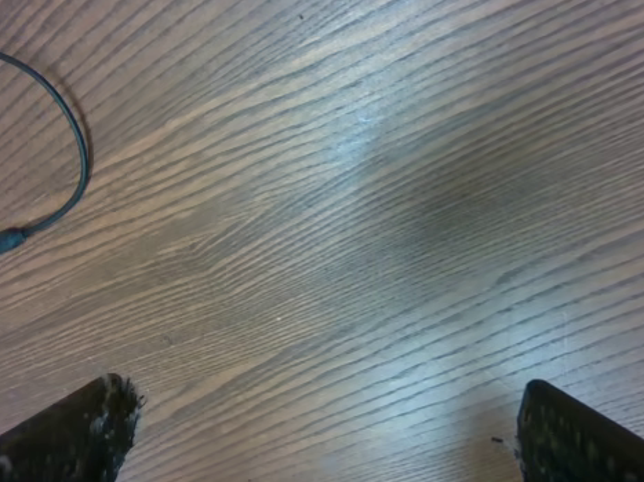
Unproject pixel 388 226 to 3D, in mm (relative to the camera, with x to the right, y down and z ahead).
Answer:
(39, -9, 263)

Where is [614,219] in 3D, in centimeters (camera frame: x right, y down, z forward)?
(15.8, -1.2, 23.6)

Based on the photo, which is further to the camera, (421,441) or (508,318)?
(421,441)

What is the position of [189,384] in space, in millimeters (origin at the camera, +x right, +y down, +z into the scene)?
(-97, 106, 330)

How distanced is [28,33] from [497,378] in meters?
0.359

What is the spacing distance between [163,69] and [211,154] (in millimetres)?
56

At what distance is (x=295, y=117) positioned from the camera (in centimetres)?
25.5

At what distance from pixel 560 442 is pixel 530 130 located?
191 millimetres

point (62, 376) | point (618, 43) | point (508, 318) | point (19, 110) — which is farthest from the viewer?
point (62, 376)

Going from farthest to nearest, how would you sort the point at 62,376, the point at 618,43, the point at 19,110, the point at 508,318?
the point at 62,376 → the point at 19,110 → the point at 508,318 → the point at 618,43

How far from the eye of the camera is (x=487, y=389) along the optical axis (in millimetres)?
282

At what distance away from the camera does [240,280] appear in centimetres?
29.4

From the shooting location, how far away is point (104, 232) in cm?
30.4

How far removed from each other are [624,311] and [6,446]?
28.6cm

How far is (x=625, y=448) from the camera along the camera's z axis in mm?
65

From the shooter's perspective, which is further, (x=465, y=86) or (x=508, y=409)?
(x=508, y=409)

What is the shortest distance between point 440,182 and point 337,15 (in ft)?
0.345

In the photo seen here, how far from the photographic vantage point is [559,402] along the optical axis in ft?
0.267

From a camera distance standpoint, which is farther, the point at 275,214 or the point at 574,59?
the point at 275,214

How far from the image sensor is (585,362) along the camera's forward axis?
264mm

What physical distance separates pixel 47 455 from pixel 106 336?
0.292 meters

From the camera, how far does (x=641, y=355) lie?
0.255m

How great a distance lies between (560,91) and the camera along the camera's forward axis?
22.3cm
